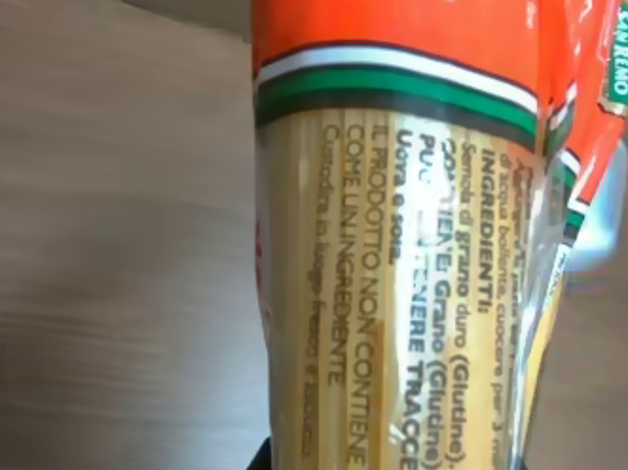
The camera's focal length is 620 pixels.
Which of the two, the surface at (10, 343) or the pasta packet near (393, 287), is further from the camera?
The surface at (10, 343).
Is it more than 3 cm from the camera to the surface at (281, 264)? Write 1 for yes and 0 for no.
1
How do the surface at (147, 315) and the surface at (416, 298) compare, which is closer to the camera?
The surface at (416, 298).
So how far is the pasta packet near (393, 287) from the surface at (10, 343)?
About 46.0 cm.
